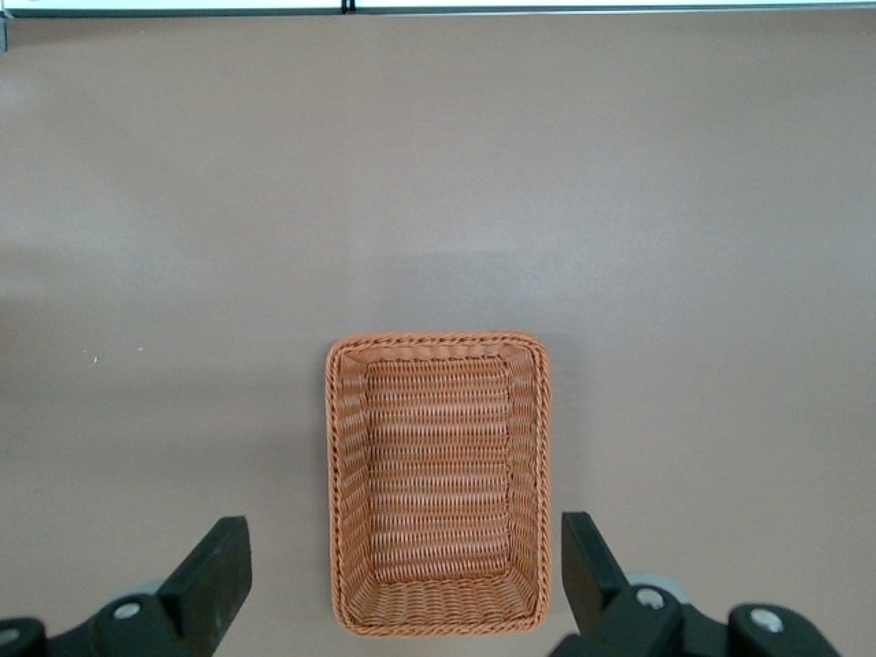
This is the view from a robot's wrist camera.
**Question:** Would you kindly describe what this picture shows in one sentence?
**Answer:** An empty brown woven basket sits on a plain greyish-beige surface, with two black gripper fingers reaching in from the bottom corners.

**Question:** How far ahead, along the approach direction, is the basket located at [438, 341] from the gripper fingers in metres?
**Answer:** Still 0.435 meters.

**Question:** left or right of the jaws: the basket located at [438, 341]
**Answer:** Right.

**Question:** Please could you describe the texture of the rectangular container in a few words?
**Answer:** Woven, wicker-like texture

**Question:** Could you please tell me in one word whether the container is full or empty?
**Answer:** Empty

